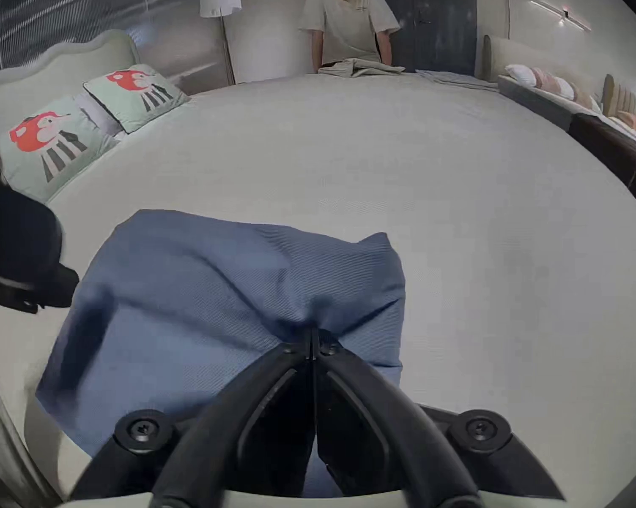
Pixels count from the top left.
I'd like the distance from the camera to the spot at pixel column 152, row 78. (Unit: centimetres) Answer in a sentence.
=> The depth of the spot at pixel column 152, row 78 is 73.6 cm.
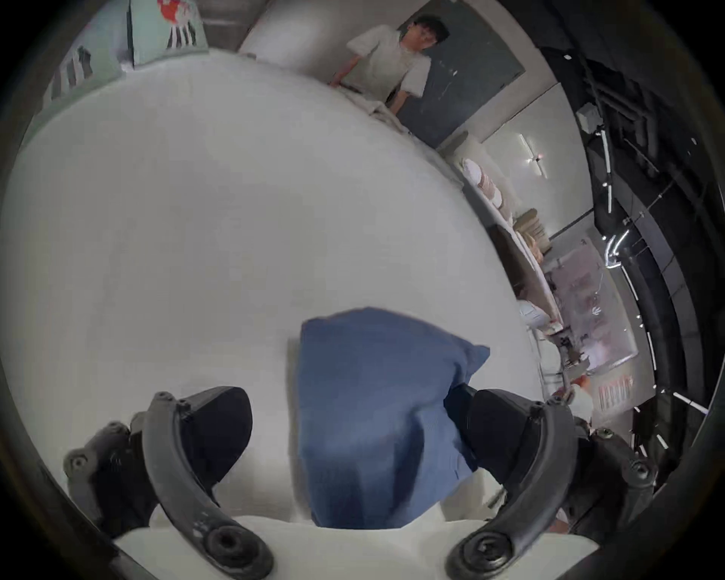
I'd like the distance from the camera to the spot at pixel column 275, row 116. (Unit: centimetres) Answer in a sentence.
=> The depth of the spot at pixel column 275, row 116 is 28.0 cm.
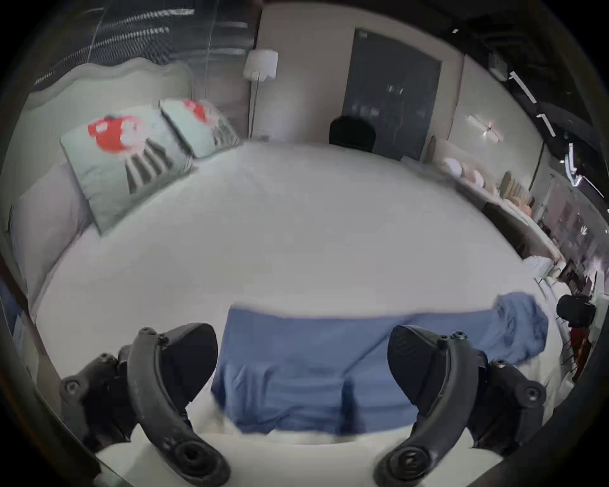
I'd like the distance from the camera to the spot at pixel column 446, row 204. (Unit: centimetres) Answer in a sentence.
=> The depth of the spot at pixel column 446, row 204 is 63.3 cm.
